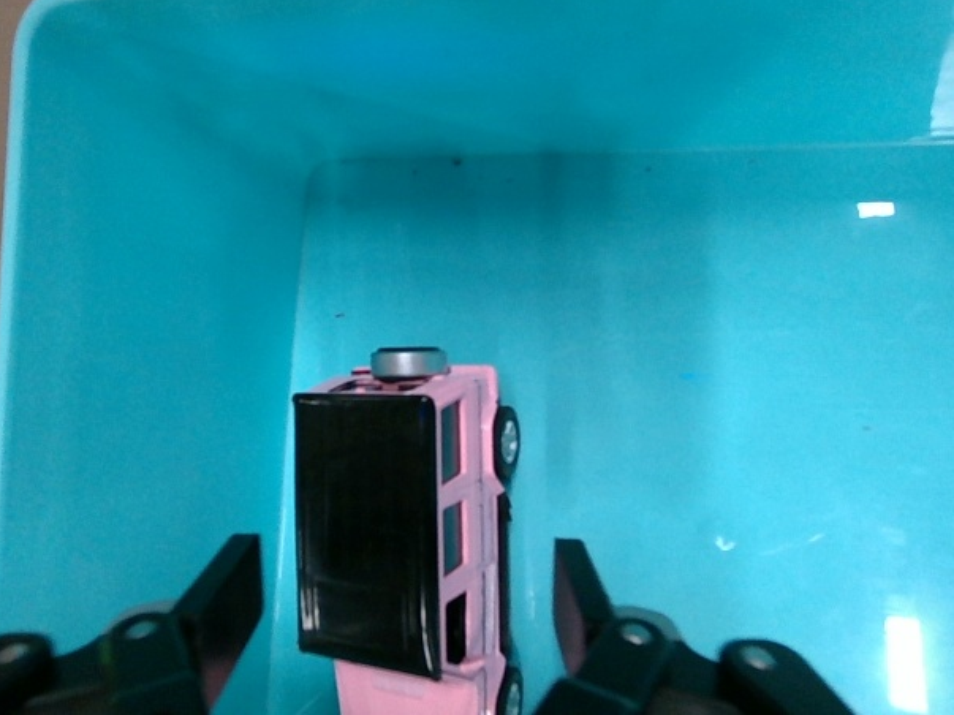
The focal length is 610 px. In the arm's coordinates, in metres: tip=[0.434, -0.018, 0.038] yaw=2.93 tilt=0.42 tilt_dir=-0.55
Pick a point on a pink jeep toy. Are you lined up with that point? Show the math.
Pink jeep toy: at (407, 442)
Spot straight below the gripper: (411, 560)
Error right in the picture ≈ 0.010 m
Error up in the picture ≈ 0.036 m
Picture right, in the arm's axes = (cos(yaw), sin(yaw)) = (cos(2.93), sin(2.93)) = (-0.978, 0.210)
Picture up, in the arm's axes = (-sin(yaw), cos(yaw)) = (-0.210, -0.978)
Move = error right × picture right + error up × picture up = 0.010 × (-0.978, 0.210) + 0.036 × (-0.210, -0.978) = (-0.017, -0.033) m
Goal = tip + move = (0.434, -0.018) + (-0.017, -0.033) = (0.417, -0.051) m
Length of the move = √((-0.017)² + (-0.033)²) = 0.037 m
Lined up (within 0.02 m)? 0.037 ≥ 0.02, so no
